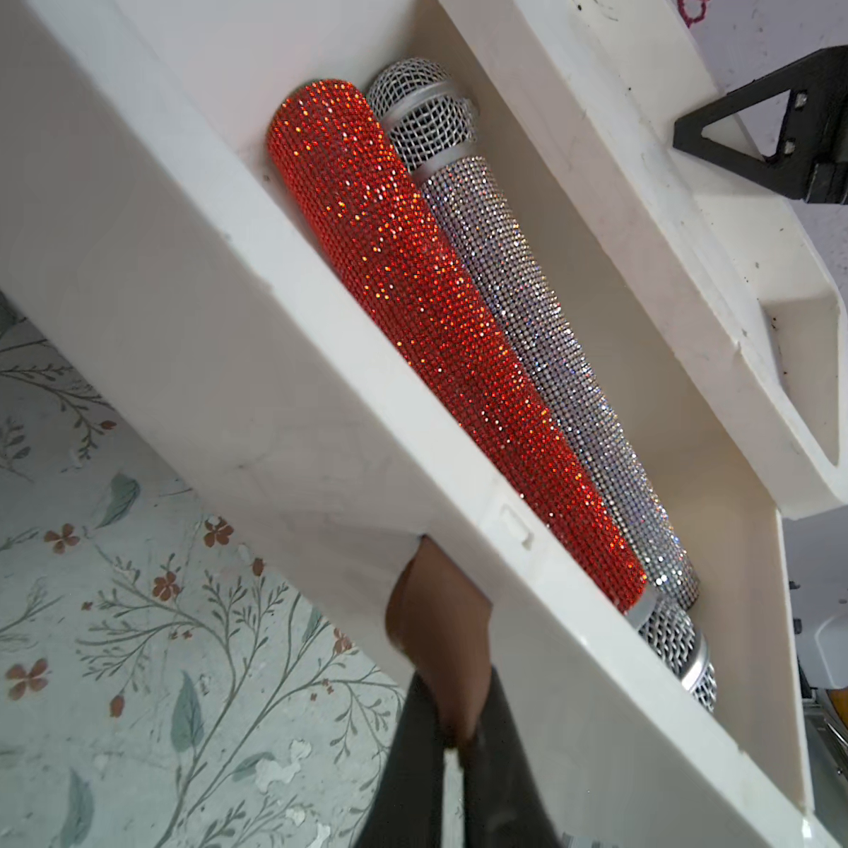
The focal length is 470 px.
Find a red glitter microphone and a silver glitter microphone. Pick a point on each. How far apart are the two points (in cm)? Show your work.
Red glitter microphone: at (345, 174), depth ≈ 16.2 cm
Silver glitter microphone: at (421, 107), depth ≈ 18.0 cm
Gap in the image plane ≈ 4.0 cm
Depth gap = 18.0 − 16.2 = 1.8 cm
Distance = √(gap in the image plane² + depth gap²) = √(4.0² + 1.8²) = 4.4 cm
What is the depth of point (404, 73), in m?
0.179
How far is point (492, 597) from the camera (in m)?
0.091
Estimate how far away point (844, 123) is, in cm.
24.6
